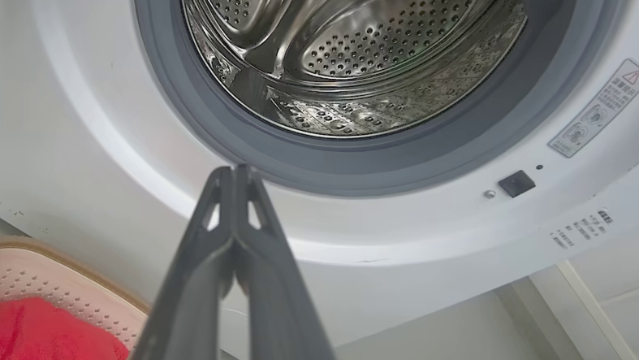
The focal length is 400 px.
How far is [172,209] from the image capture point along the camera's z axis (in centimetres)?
40.7

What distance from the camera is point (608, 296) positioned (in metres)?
1.736

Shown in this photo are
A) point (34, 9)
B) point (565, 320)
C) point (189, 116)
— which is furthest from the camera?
point (565, 320)

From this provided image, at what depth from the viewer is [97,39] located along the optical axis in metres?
0.311

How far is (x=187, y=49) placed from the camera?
357 mm

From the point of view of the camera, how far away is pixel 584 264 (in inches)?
69.17

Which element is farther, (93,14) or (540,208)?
(540,208)

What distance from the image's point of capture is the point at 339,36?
2.295 ft

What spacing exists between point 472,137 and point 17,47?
1.290 ft

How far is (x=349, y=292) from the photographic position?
0.475 meters

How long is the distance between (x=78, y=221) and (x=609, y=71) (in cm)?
51.5

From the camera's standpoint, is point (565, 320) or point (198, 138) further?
point (565, 320)

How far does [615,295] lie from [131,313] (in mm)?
1864

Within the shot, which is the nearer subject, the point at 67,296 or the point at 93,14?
the point at 93,14

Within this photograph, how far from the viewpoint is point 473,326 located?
4.298ft

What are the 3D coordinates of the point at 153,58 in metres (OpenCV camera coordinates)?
(-0.140, -0.103, 0.319)

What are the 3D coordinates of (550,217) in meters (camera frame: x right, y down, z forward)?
(0.196, 0.032, 0.392)

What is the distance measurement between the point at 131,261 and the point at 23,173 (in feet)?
0.533

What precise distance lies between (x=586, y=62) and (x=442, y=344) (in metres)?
0.963

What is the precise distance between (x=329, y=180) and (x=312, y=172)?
18 mm

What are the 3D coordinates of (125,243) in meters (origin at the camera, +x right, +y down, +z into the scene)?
(-0.228, 0.077, 0.450)

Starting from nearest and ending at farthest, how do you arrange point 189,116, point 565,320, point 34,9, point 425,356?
1. point 34,9
2. point 189,116
3. point 425,356
4. point 565,320

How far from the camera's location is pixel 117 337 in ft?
1.409
